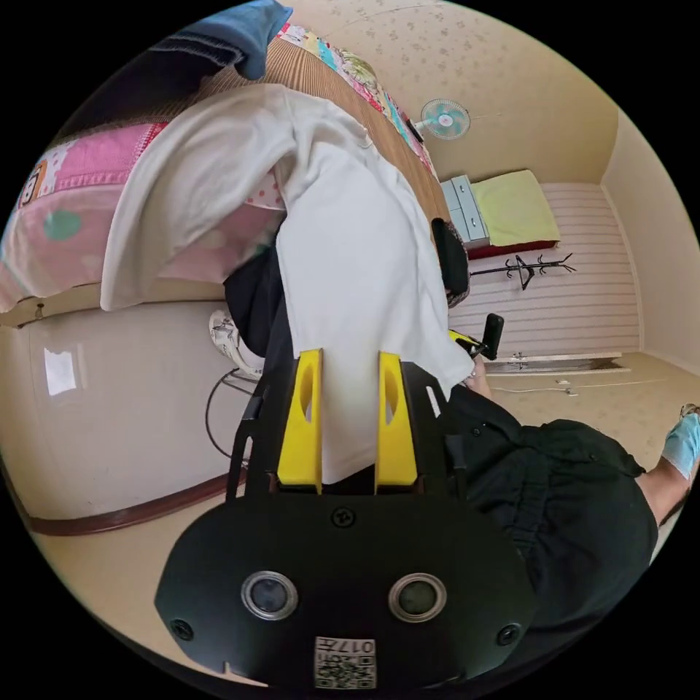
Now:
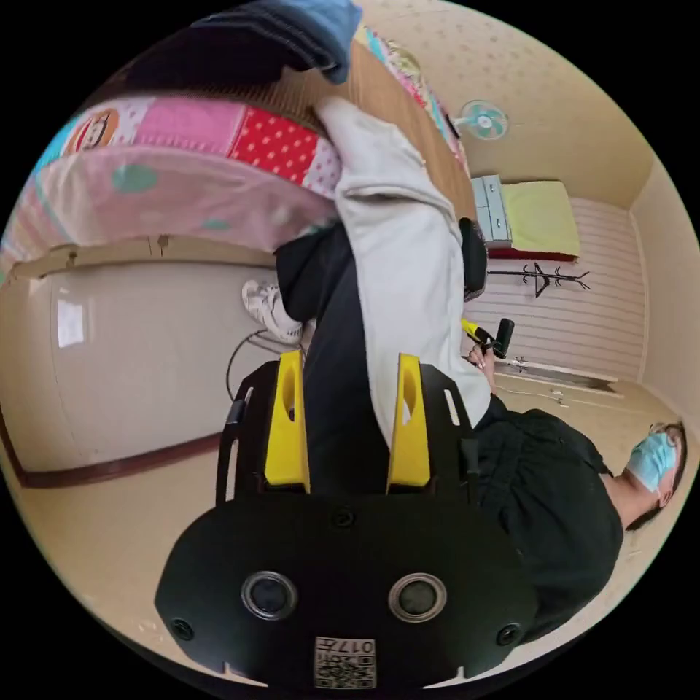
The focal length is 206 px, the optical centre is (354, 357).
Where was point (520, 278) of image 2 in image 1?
[504, 273]
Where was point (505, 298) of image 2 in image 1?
[492, 297]
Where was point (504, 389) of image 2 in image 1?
[504, 390]
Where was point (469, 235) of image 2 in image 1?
[444, 235]
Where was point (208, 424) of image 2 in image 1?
[198, 471]
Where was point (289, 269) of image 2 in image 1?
[241, 298]
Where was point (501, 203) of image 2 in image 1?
[473, 202]
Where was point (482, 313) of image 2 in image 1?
[471, 316]
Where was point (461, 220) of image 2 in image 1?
[434, 220]
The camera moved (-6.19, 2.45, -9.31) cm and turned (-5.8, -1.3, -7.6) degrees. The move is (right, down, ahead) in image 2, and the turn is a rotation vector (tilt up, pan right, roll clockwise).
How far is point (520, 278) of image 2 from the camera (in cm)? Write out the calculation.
Same point in image 1: (504, 273)
Lens distortion: too large to triangulate
Estimated depth ≈ 230.5 cm
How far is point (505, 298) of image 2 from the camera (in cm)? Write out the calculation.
Same point in image 1: (492, 297)
Lens distortion: too large to triangulate
Estimated depth ≈ 252.7 cm
